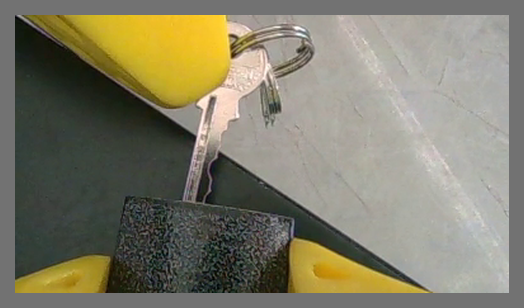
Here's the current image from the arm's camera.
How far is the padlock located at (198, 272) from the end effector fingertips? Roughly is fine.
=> 1 cm
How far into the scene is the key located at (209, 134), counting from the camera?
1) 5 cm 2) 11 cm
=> 2)
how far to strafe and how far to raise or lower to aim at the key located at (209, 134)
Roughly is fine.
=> Right by 0 cm and up by 2 cm
